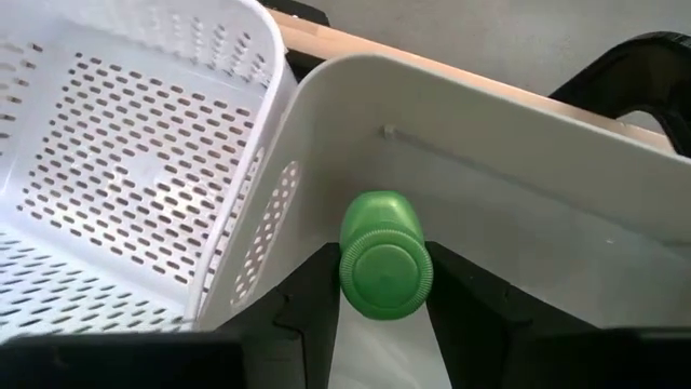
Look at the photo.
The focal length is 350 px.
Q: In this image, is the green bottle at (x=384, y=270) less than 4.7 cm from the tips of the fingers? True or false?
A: True
